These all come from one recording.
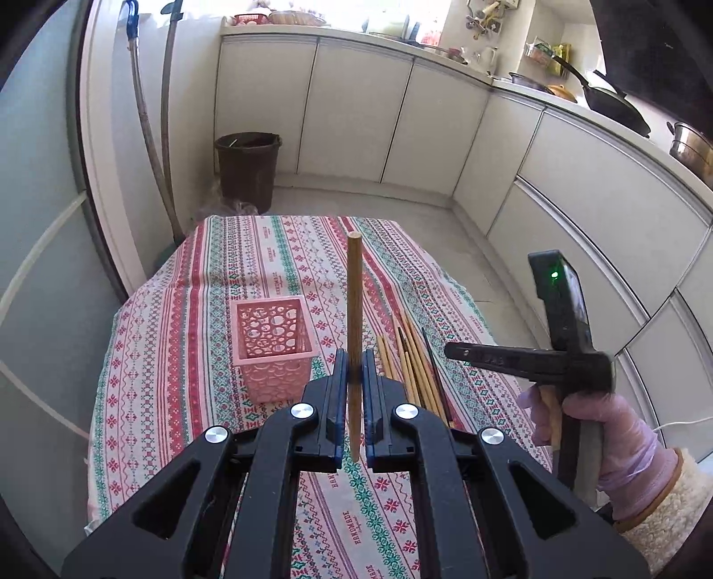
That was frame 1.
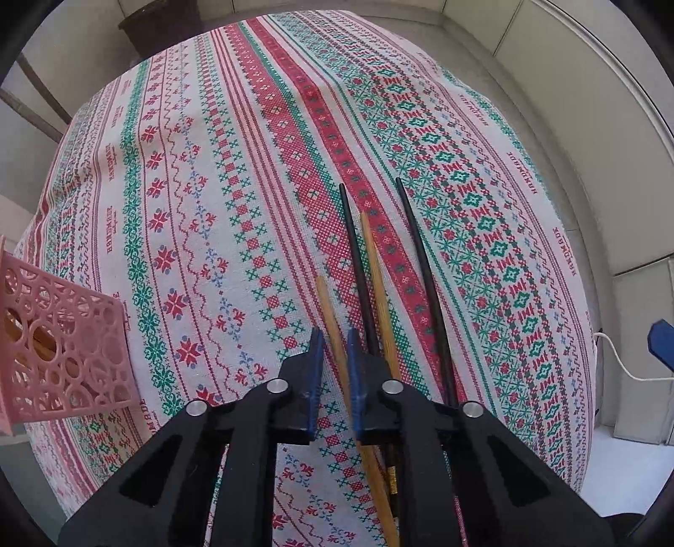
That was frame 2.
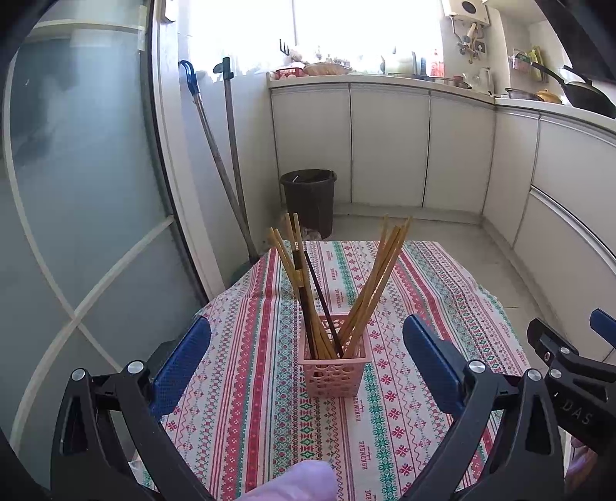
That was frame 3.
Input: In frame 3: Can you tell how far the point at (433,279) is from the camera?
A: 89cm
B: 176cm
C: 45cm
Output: C
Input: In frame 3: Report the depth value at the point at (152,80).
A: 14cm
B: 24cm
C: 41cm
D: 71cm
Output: B
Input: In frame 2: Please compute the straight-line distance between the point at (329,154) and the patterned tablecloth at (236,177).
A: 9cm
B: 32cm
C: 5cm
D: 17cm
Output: C
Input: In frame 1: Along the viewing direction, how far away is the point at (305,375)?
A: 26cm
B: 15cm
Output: A
